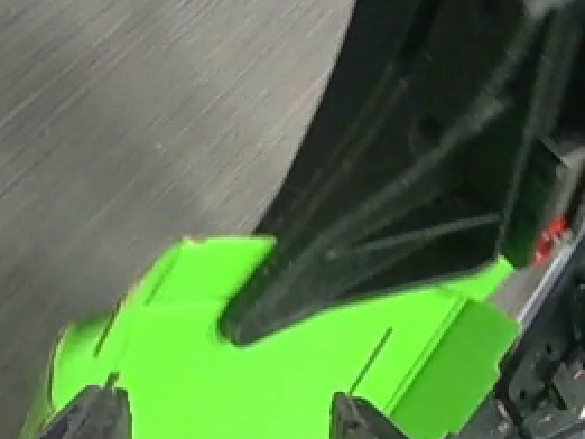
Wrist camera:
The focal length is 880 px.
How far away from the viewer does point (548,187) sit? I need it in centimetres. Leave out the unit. 22.2
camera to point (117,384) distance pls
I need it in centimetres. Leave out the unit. 22.0
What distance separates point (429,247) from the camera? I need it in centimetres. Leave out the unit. 25.3
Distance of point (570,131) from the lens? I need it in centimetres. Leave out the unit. 22.0
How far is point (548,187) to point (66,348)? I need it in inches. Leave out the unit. 4.8
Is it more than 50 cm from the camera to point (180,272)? no
